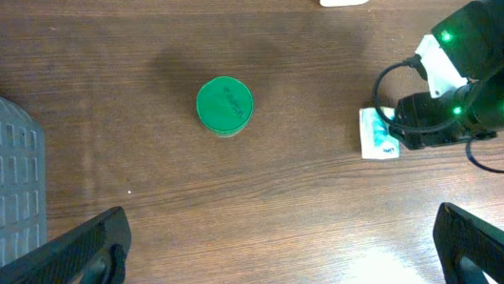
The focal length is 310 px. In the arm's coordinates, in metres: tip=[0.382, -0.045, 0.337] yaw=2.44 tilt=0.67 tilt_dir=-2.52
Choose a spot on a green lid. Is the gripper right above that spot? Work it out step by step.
Green lid: at (224, 102)
Going straight down, the gripper lands at: (236, 183)
Gap right in the image: about -0.020 m
Gap up in the image: about 0.095 m
Image right, in the arm's axes = (cos(yaw), sin(yaw)) = (cos(2.44), sin(2.44)) = (-0.764, 0.645)
Image up, in the arm's axes = (-sin(yaw), cos(yaw)) = (-0.645, -0.764)
Move = gap right * image right + gap up * image up = -0.020 * (-0.764, 0.645) + 0.095 * (-0.645, -0.764) = (-0.046, -0.085) m
Goal = tip + move = (0.382, -0.045) + (-0.046, -0.085) = (0.336, -0.130) m
Distance to move = sqrt((-0.046)^2 + (-0.085)^2) = 0.097 m
Lined up (within 0.02 m)? 0.097 >= 0.02, so no
